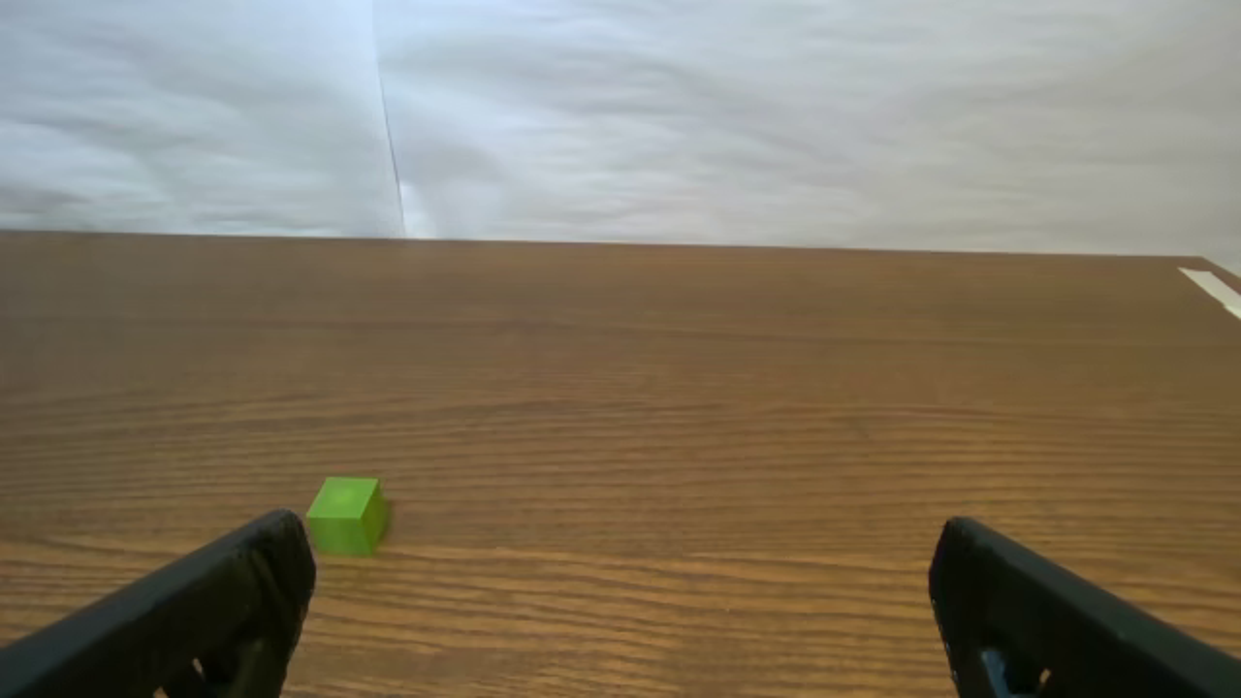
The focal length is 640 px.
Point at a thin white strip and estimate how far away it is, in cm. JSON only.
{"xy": [1209, 282], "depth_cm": 59.5}
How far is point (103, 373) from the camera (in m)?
0.440
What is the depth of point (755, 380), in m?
0.445
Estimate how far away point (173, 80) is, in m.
0.571
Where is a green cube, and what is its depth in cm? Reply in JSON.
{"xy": [346, 516], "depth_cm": 30.2}
